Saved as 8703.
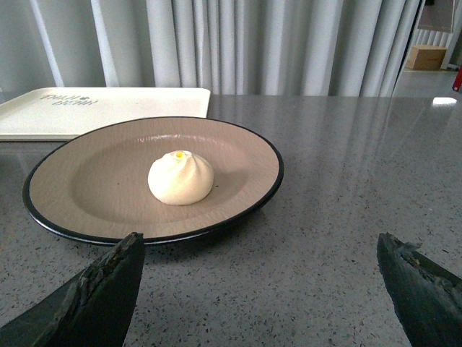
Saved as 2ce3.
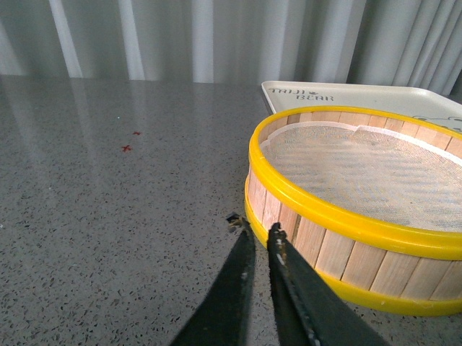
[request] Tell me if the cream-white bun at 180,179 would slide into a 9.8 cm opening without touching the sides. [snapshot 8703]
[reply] yep
